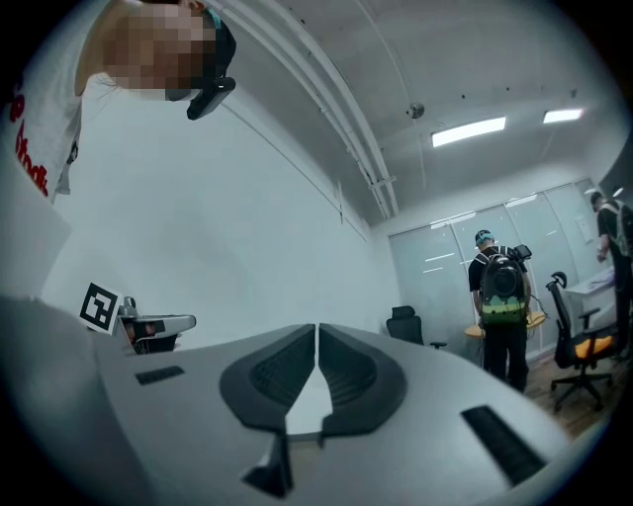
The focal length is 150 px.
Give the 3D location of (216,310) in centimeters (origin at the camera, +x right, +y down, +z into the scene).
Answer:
(-32.6, 19.1, 41.2)

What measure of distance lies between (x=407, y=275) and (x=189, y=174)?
8.200ft

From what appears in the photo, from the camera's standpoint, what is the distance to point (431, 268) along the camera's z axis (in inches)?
72.17

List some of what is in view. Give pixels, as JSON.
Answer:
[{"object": "backpack", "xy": [501, 295]}, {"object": "office chair", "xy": [579, 340]}]

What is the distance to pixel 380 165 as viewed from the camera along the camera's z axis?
1.512 meters

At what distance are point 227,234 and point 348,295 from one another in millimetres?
1021

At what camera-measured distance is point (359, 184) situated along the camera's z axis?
2575 mm

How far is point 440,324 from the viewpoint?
1.538 metres

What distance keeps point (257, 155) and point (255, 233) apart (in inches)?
18.68

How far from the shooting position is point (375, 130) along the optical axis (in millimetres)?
1782

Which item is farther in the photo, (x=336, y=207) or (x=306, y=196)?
(x=336, y=207)

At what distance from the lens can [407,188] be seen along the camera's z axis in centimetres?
232.9

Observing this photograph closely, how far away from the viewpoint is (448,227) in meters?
1.813

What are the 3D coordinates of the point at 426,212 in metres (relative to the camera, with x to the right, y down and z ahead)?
(1.777, -0.629, 2.063)

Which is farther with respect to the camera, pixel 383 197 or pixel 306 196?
pixel 383 197

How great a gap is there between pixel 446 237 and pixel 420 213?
1.847 feet

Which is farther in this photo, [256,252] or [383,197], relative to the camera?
[383,197]

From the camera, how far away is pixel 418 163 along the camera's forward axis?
2.129 metres
